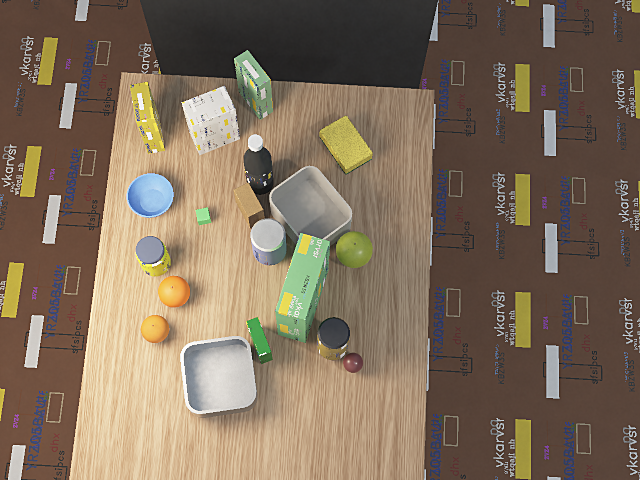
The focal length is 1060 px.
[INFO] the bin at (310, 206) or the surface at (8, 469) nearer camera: the bin at (310, 206)
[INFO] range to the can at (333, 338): 2.14m
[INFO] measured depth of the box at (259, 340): 2.18m
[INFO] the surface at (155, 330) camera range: 2.21m
